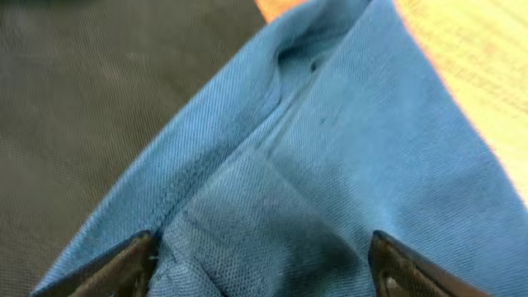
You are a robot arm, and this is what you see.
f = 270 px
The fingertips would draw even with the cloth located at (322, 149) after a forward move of 3.8 centimeters.
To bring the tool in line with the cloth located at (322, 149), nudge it right.
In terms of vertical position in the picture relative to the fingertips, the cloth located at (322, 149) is further up.
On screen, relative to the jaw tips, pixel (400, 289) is lower.
